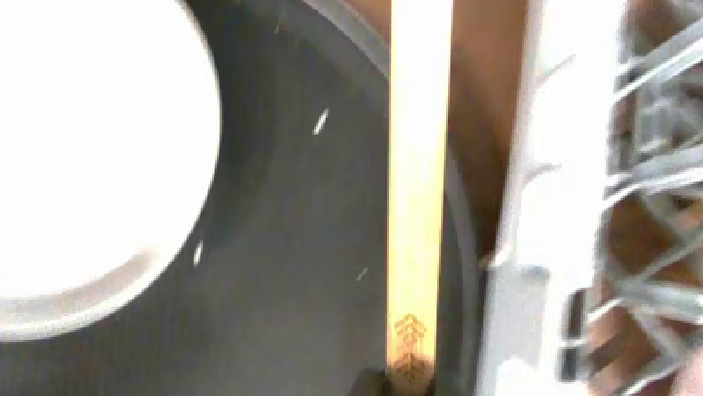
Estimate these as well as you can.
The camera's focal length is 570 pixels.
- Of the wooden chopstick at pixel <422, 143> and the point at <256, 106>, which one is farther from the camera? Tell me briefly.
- The point at <256, 106>.
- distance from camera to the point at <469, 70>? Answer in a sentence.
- The point at <469, 70> sits about 242 millimetres away.
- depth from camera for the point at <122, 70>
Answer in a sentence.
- I'd say 254 millimetres.
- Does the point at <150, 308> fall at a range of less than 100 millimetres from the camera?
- No.
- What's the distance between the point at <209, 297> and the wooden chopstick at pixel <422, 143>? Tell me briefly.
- Around 200 millimetres.
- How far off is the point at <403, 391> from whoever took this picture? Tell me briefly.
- Maybe 85 millimetres.
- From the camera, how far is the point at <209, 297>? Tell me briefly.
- Depth: 256 millimetres.
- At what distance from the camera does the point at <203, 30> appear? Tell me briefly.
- Approximately 254 millimetres.
